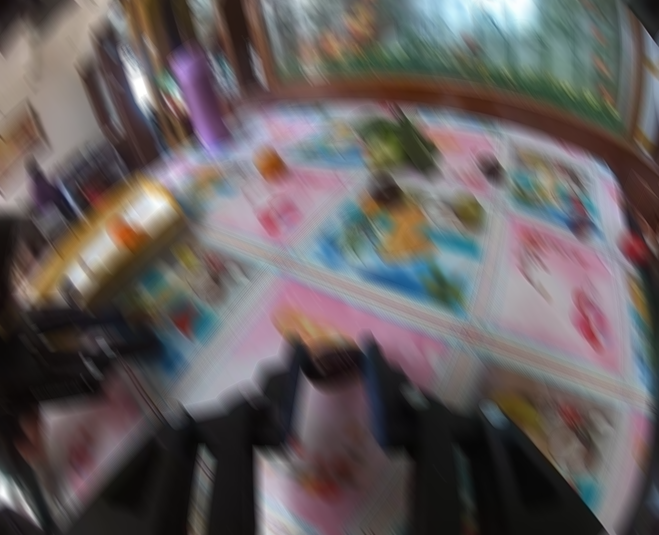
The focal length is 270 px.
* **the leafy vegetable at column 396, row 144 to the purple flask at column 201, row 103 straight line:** 0.38 meters
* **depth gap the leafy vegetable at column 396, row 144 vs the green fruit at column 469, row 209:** 0.06 meters
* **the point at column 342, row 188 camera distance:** 0.27 meters
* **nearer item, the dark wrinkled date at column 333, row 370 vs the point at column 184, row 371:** the dark wrinkled date at column 333, row 370
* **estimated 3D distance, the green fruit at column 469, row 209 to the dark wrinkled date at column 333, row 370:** 0.17 meters
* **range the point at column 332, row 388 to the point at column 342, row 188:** 0.20 meters
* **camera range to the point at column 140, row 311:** 0.18 meters
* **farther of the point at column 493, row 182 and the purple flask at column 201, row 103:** the purple flask at column 201, row 103
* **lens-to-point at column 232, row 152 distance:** 0.42 meters
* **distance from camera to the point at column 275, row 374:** 0.09 meters
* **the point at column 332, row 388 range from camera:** 0.14 meters
